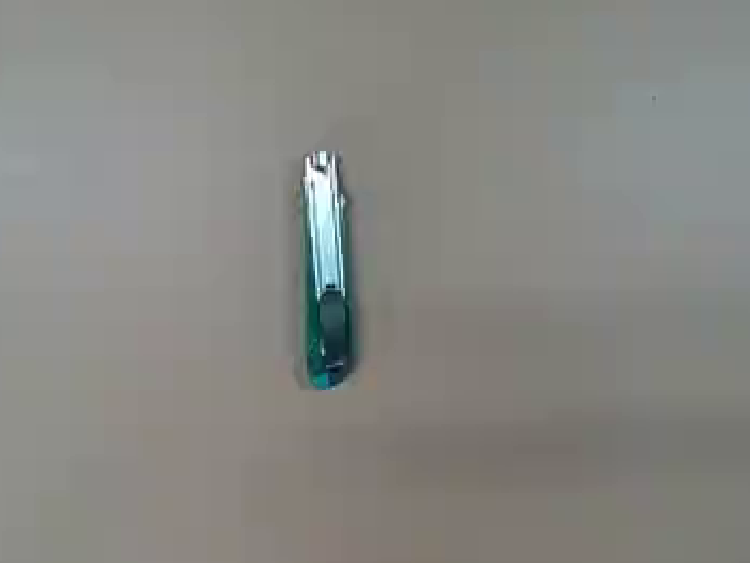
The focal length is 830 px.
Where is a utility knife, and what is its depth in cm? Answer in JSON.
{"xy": [322, 267], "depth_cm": 60.4}
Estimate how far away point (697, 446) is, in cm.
64.0
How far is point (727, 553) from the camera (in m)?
0.657
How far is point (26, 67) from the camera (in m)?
0.591
